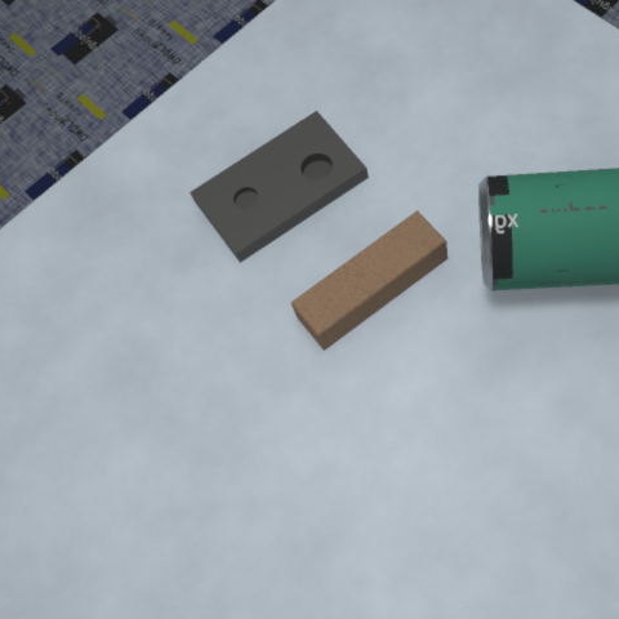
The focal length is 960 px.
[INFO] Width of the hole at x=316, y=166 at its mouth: 2.1 cm
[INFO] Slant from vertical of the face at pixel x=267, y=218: 90 degrees
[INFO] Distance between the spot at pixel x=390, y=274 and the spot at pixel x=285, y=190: 9.8 cm
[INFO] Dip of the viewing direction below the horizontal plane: 63 degrees
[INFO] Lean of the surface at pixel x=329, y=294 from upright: 90 degrees
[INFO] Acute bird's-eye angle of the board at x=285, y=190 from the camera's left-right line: 34 degrees
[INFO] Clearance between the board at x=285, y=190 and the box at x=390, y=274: 5.2 cm
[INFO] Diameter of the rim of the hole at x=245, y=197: 1.6 cm
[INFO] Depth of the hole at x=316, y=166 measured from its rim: 0.9 cm
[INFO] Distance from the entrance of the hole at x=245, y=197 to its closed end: 0.5 cm
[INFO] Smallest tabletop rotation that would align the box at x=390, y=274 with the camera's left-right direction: 36 degrees
